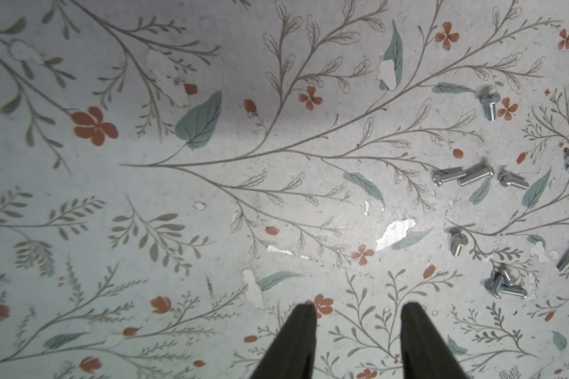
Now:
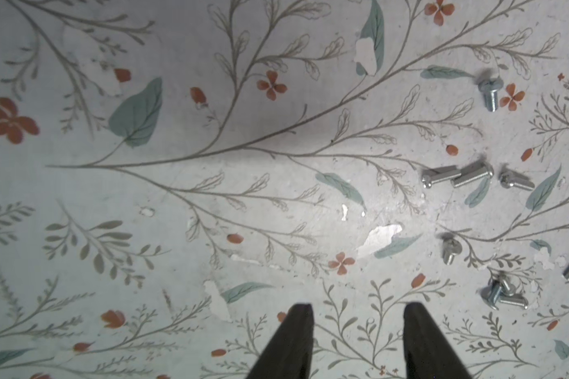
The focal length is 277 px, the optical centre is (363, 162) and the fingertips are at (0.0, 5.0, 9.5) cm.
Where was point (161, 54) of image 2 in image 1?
[223, 72]
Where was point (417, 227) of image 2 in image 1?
[428, 221]
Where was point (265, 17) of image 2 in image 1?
[308, 43]
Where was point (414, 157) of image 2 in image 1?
[426, 159]
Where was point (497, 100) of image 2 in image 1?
[495, 111]
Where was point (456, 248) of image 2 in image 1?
[462, 241]
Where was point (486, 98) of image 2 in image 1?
[486, 109]
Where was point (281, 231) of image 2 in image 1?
[312, 224]
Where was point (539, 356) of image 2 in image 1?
[539, 347]
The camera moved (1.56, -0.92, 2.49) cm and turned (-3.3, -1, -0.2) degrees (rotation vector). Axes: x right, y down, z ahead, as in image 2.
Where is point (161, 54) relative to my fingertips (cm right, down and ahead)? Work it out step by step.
Same point in image 1: (223, 72)
Lens distortion: small
Corrected for the turn = (223, 72) rotated by (3.3, 1, 0.2) degrees = (227, 54)
Parallax in x = 227 − 161 = 66 px
Pixels from centre = 227 − 363 = -136 px
Depth = (focal length × move right − pixels from centre × move ahead) ÷ parallax = (277 × 1.56 − (-136) × 2.49) ÷ 66 = (432.12 − (-338.64)) ÷ 66 = 770.76 ÷ 66 = 11.7 cm
Right of the camera ≈ -8.5 cm
Down from the camera ≈ -4.3 cm
Offset = (right, down, depth) − fingertips = (-8.5, -4.3, 11.7) − (0.0, 5.0, 9.5) = (-8.5, -9.3, 2.2) cm
Would closing now pinch that exact spot? no
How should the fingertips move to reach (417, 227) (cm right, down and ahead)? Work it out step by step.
Same point in image 1: (428, 221)
Lens distortion: small
Corrected for the turn = (428, 221) rotated by (3.3, 1, 0.2) degrees = (432, 205)
Parallax in y = 205 − 227 = -22 px
Pixels from centre = 205 − 162 = 43 px
Depth = (focal length × move down − pixels from centre × move ahead) ÷ parallax = (277 × (-0.92) − 43 × 2.49) ÷ (-22) = (-254.84 − 107.07) ÷ (-22) = -361.91 ÷ (-22) = 16.5 cm
Right of the camera ≈ 3.2 cm
Down from the camera ≈ 3.6 cm
Offset = (right, down, depth) − fingertips = (3.2, 3.6, 16.5) − (0.0, 5.0, 9.5) = (3.2, -1.4, 7.0) cm
Would closing now pinch that exact spot? no
